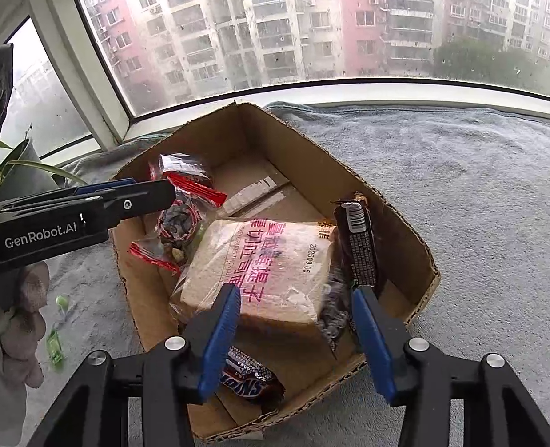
Point (87,301): less than 0.11 m from camera? Write 1 for yes and 0 for no. -> 0
Next: point (487,344) or point (384,62), which is closer to the camera? -> Looks like point (487,344).
Which sits further from the lens, point (264,70) or point (95,335)? -> Point (264,70) is more distant.
